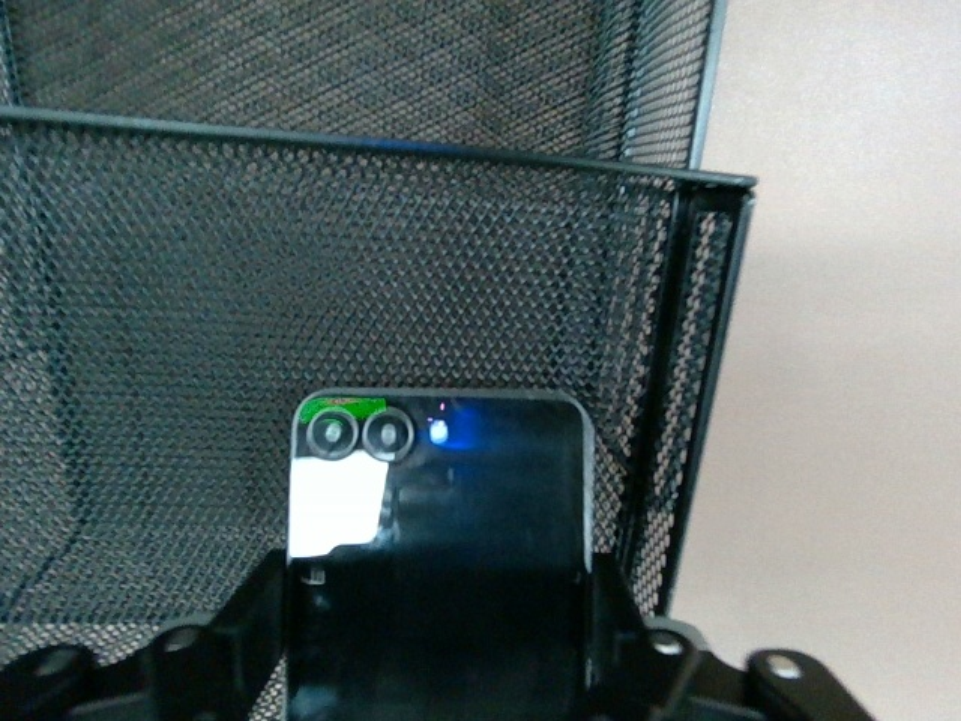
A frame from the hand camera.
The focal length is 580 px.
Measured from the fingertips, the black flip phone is 1 in away.
